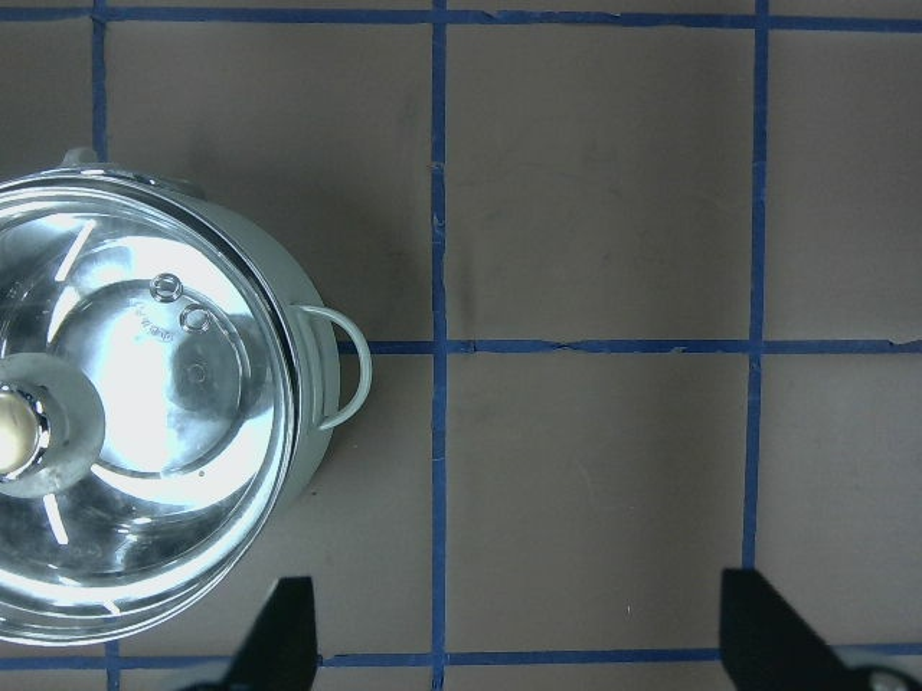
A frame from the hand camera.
Q: in the tool frame, how should the end effector translate to align with the lid?
a: right by 22.4 centimeters / up by 0.9 centimeters
b: left by 22.4 centimeters / up by 0.9 centimeters
-> b
What's the distance from my viewpoint to the lid?
a: 10.5 centimeters
b: 21.6 centimeters
c: 44.5 centimeters
d: 91.4 centimeters
-> c
